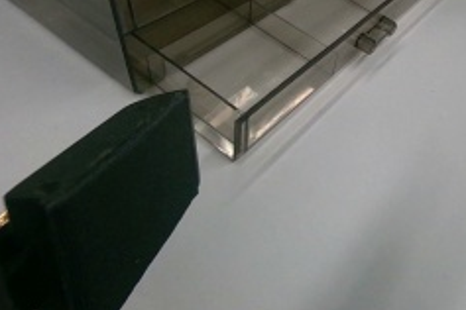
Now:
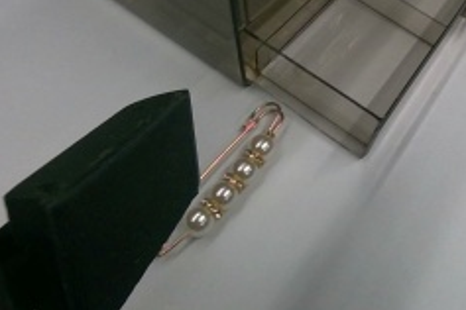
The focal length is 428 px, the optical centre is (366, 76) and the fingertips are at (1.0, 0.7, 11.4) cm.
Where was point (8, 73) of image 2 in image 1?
out of view
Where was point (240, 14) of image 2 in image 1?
[124, 15]
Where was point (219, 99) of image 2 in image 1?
[110, 103]
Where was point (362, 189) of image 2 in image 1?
[230, 189]
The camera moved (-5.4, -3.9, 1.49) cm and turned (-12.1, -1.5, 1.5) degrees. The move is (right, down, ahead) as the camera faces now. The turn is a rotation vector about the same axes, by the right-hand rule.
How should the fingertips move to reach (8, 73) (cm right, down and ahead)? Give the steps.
Match in image 1: out of view, so can't triangulate
Estimated depth ~ 19.0 cm
Right of the camera = (x - centre x) * depth / focal length = (8 - 366) * 19.0 / 428 = -15.9 cm
Down from the camera = (y - centre y) * depth / focal length = (73 - 76) * 19.0 / 428 = -0.1 cm
Offset = (right, down, depth) - fingertips = (-15.9, -0.1, 19.0) - (1.0, 0.7, 11.4) = (-16.9, -0.8, 7.6) cm
Between the fingers? no
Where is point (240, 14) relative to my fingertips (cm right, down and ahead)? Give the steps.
Match in image 1: (124, 15)
Lens distortion: small
Corrected for the turn = (124, 15) rotated by (12.1, 1.5, -1.5) degrees = (124, -73)
Disparity in x = 124 - 240 = -116 px
Pixels from centre = 124 - 366 = -242 px
Depth = (focal length * move right - pixels from centre * move ahead) / disparity = (428 * (-5.4) - (-242) * 1.49) / (-116) = (-2311.2 - (-360.58)) / (-116) = -1950.62 / (-116) = 16.8 cm
Right of the camera = (x - centre x) * depth / focal length = (240 - 366) * 16.8 / 428 = -4.9 cm
Down from the camera = (y - centre y) * depth / focal length = (14 - 76) * 16.8 / 428 = -2.4 cm
Offset = (right, down, depth) - fingertips = (-4.9, -2.4, 16.8) - (1.0, 0.7, 11.4) = (-5.9, -3.1, 5.4) cm
Between the fingers? no
